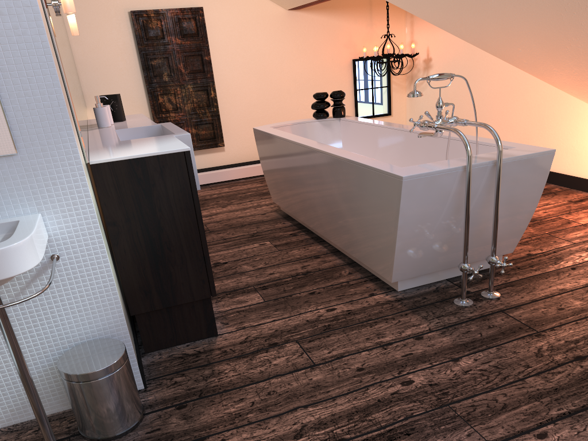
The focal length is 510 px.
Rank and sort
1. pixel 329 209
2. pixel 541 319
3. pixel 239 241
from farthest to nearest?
pixel 239 241 → pixel 329 209 → pixel 541 319

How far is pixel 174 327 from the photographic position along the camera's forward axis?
7.23ft

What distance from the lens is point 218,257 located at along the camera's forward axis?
3192 millimetres

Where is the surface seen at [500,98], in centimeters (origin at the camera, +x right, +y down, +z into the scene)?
(182, -125, 448)

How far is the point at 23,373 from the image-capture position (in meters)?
1.44

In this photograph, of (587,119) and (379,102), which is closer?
(587,119)

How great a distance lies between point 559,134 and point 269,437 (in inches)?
138

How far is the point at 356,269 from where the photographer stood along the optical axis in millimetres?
2841

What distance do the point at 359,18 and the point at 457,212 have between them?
3793 millimetres

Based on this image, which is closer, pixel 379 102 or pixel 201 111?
pixel 201 111

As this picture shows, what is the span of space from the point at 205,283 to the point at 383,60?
4.27 m

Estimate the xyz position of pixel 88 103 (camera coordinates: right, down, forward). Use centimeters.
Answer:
(-188, -126, 467)

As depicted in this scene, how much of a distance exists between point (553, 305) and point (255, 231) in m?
1.99

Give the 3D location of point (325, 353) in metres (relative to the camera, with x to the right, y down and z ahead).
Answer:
(0.13, 0.46, 2.09)

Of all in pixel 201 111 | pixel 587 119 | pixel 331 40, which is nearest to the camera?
pixel 587 119

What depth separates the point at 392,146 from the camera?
3.40 meters

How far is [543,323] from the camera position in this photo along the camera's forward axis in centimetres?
216

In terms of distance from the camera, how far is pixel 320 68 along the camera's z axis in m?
5.36

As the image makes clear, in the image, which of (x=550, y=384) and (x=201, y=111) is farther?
(x=201, y=111)

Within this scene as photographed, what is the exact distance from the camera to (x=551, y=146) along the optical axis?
4078 mm

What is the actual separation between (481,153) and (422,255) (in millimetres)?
684

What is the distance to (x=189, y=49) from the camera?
4796 millimetres

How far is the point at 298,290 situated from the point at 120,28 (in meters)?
3.31
